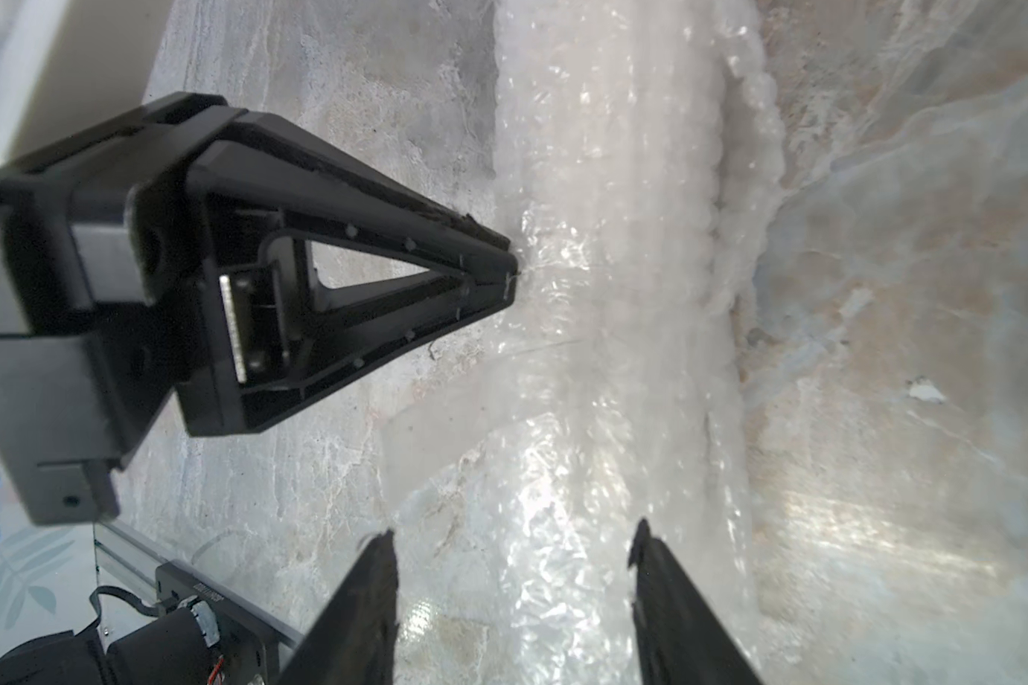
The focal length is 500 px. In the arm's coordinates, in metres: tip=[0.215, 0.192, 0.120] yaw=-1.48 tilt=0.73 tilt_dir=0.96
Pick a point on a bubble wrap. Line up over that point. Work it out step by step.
Bubble wrap: at (609, 204)
Going straight down, the gripper lands at: (712, 423)
Gap right in the image: about -0.013 m
Gap up in the image: about 0.070 m
Image right, in the arm's axes = (cos(yaw), sin(yaw)) = (cos(-1.48), sin(-1.48)) = (0.091, -0.996)
Image up, in the arm's axes = (-sin(yaw), cos(yaw)) = (0.996, 0.091)
Move = gap right * image right + gap up * image up = -0.013 * (0.091, -0.996) + 0.070 * (0.996, 0.091) = (0.069, 0.019) m
Target = tip + move = (0.215, 0.192) + (0.069, 0.019) = (0.284, 0.211) m
Length of the move = sqrt(0.069^2 + 0.019^2) = 0.072 m
Lined up to begin with (within 0.02 m)? 0.072 >= 0.02, so no
